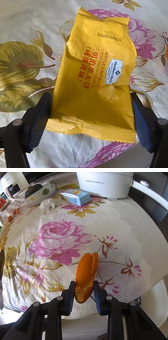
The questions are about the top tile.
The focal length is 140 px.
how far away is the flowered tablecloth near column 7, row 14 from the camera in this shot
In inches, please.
8.3 in
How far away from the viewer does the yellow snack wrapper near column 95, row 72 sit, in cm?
11.1 cm
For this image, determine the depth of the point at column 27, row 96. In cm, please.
17.7 cm
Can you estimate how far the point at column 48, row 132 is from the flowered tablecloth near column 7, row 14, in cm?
22.6 cm
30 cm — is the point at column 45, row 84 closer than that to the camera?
yes
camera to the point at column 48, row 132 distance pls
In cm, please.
16.9 cm
